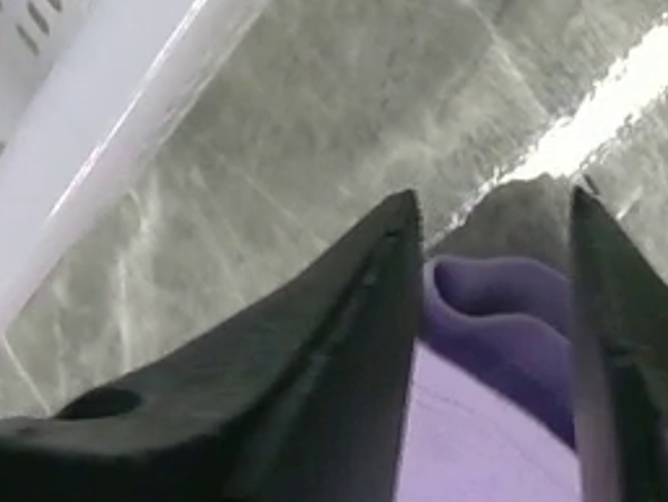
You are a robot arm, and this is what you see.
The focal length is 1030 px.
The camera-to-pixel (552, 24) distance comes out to 19 centimetres.
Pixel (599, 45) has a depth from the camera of 19 centimetres.
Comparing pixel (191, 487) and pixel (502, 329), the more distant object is pixel (502, 329).
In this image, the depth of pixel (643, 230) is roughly 20 centimetres.
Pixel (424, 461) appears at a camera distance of 25 centimetres.
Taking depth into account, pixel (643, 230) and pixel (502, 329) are 3 centimetres apart.
